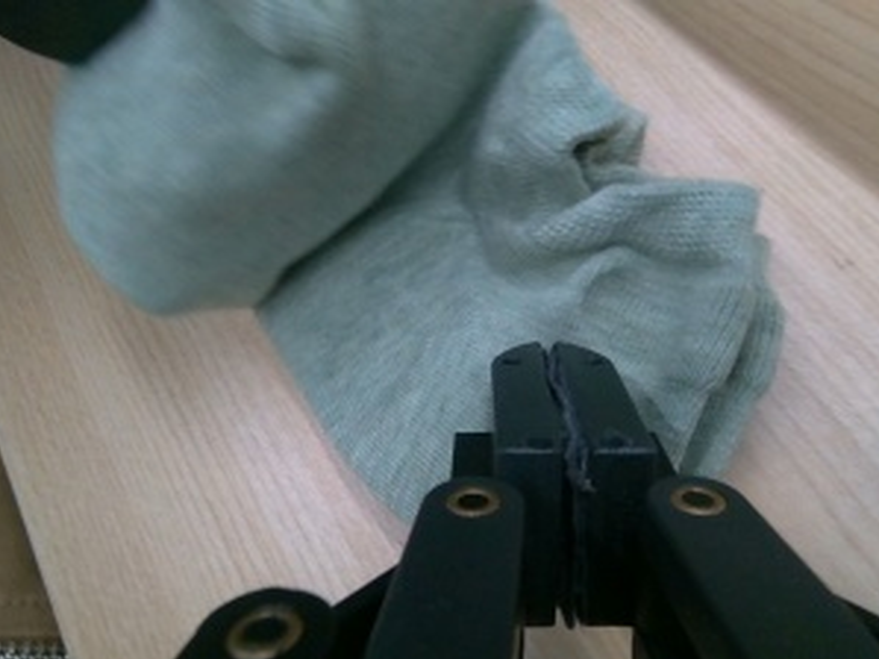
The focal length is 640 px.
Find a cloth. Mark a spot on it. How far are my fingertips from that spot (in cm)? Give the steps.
Where the fingertips would meet: at (543, 390), depth ≈ 11.2 cm
Cloth: at (348, 166), depth ≈ 11.3 cm
Ahead = object depth − fingertip depth = 11.3 − 11.2 = 0.1 cm
Right of the fingertips ≈ -3.4 cm
Down from the fingertips ≈ -4.0 cm
Distance = √(ahead² + right² + down²) = √(0.1² + (-3.4)² + (-4.0)²) = 5.3 cm
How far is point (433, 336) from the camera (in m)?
0.108
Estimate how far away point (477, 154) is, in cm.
10.5
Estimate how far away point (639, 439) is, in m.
0.068
